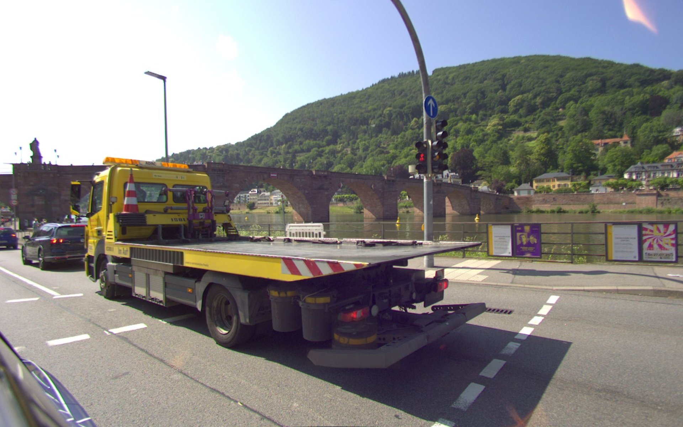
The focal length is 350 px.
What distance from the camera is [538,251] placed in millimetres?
9461

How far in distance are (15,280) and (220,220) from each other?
21.5 ft

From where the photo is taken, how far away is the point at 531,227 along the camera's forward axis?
9523 millimetres

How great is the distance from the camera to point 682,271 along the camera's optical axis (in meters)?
7.11

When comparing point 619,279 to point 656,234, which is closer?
point 619,279

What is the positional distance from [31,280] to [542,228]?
13.5 meters

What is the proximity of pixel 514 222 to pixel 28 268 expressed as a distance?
51.2 feet

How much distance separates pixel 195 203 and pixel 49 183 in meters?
62.6

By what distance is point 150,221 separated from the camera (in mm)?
6256

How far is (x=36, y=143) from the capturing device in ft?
202

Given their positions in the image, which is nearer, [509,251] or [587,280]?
[587,280]

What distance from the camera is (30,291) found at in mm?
7656

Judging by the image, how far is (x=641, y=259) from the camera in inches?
333

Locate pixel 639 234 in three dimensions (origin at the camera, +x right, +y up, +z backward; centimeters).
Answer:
(713, -50, -834)

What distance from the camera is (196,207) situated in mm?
7049

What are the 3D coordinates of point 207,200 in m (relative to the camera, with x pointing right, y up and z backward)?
(-2.81, 0.26, -7.78)

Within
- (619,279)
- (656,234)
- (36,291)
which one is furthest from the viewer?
(656,234)

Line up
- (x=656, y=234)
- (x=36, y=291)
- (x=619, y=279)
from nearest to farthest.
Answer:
1. (x=619, y=279)
2. (x=36, y=291)
3. (x=656, y=234)

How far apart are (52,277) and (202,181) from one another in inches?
232

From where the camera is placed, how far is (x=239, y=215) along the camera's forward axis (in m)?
7.88

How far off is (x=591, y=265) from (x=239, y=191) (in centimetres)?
831

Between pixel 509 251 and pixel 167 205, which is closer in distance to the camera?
pixel 167 205

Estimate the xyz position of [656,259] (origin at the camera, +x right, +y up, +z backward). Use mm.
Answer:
(7416, -1063, -8216)
